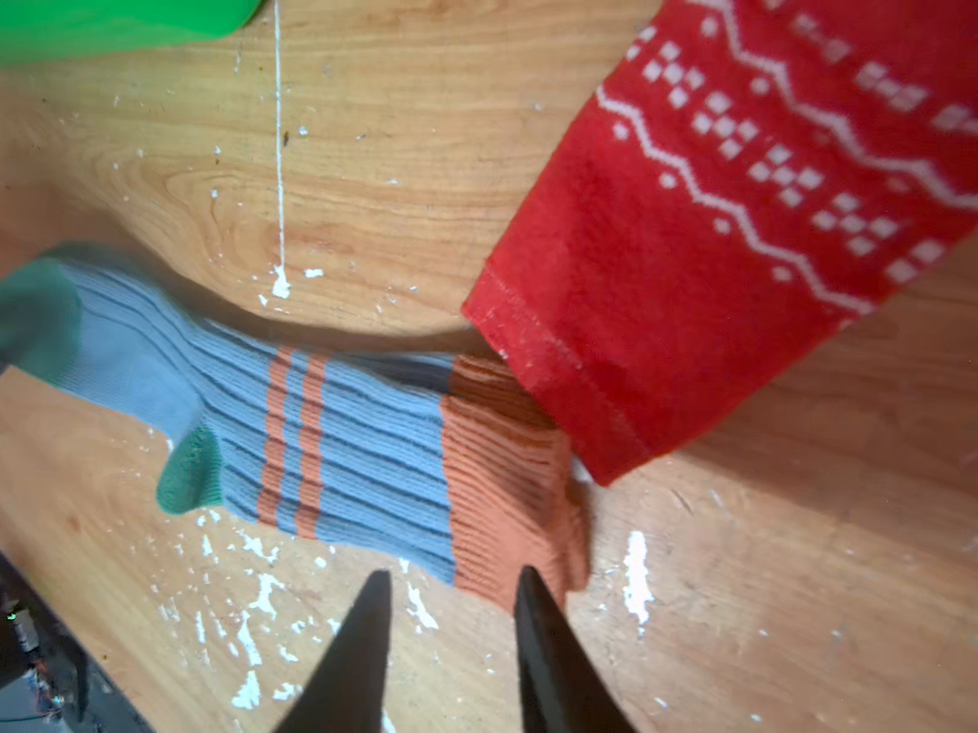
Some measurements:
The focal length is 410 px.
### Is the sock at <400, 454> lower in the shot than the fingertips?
no

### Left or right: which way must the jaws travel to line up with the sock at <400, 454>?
left

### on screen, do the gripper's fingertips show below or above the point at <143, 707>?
above

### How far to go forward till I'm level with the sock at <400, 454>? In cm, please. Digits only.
5.8

